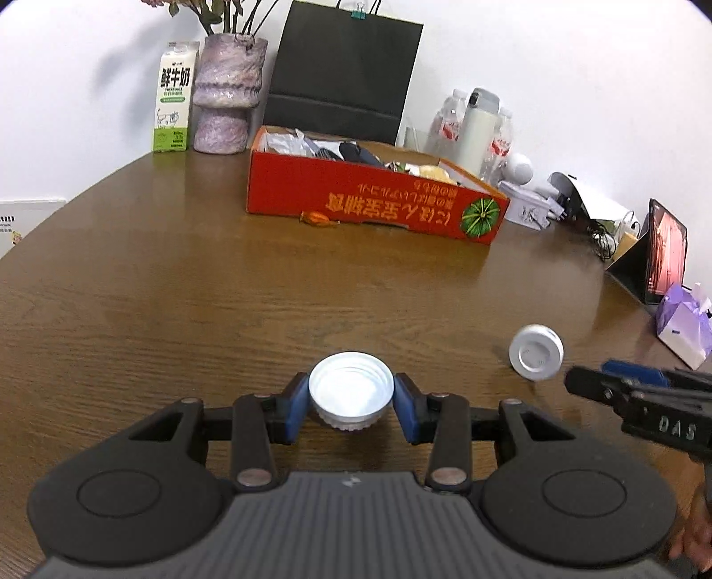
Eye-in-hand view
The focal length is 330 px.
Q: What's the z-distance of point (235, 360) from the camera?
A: 177 millimetres
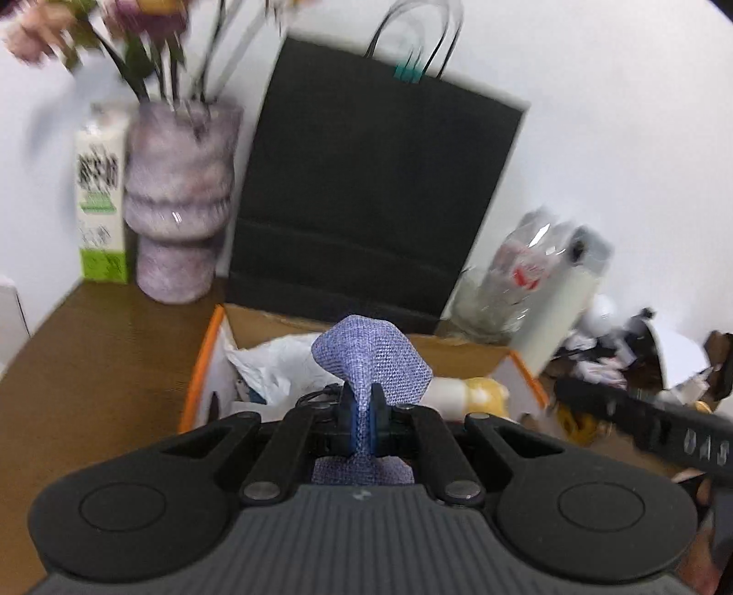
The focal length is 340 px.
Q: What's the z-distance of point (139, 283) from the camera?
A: 368 millimetres
